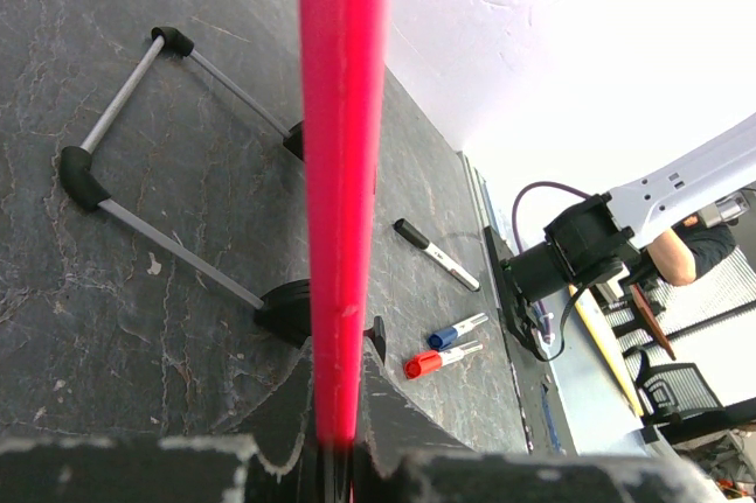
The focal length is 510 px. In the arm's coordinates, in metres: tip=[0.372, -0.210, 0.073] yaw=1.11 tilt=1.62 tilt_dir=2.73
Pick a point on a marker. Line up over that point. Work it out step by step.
Marker: pixel (409, 232)
Going straight down, the gripper lands at: (199, 426)
Offset right in the picture ≈ 0.165 m
Offset up in the picture ≈ 0.247 m
Picture right, in the arm's axes = (cos(yaw), sin(yaw)) = (cos(1.11), sin(1.11)) = (0.445, 0.896)
Picture up, in the arm's axes = (-sin(yaw), cos(yaw)) = (-0.896, 0.445)
Move = offset right × picture right + offset up × picture up = 0.165 × (0.445, 0.896) + 0.247 × (-0.896, 0.445) = (-0.148, 0.258) m
New position = tip + move = (0.372, -0.210) + (-0.148, 0.258) = (0.224, 0.048) m
Length of the move = √((-0.148)² + 0.258²) = 0.297 m
Lined up to begin with (within 0.02 m)? 0.297 ≥ 0.02, so no
